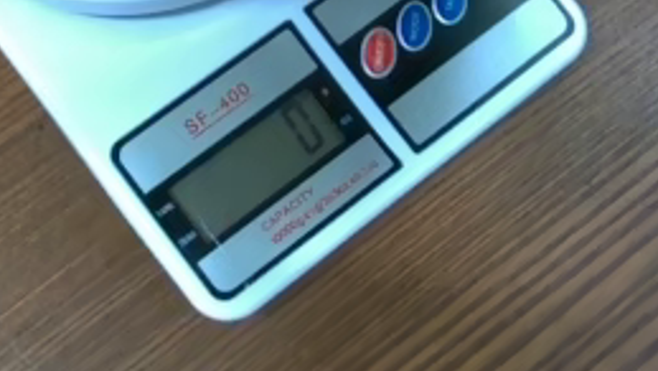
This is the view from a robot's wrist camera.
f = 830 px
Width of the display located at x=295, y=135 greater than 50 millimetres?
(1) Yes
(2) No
(2) No
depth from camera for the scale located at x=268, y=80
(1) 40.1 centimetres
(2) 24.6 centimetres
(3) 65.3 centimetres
(2) 24.6 centimetres
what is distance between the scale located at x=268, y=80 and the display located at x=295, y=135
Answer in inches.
0.7 inches
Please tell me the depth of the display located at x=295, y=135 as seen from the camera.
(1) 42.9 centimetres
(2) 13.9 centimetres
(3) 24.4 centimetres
(3) 24.4 centimetres
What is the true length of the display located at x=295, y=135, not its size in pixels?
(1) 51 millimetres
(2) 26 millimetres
(1) 51 millimetres
